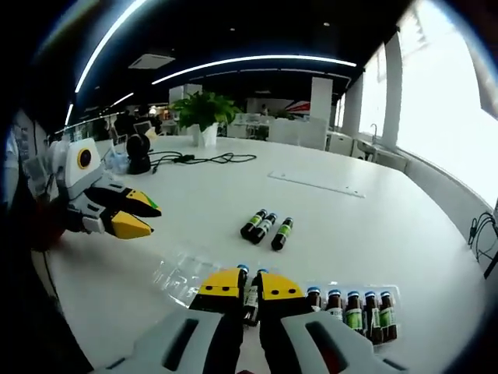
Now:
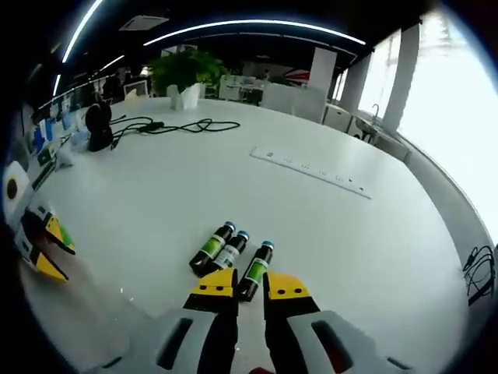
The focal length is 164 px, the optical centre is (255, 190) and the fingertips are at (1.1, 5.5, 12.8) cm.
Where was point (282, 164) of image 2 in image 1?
[294, 180]
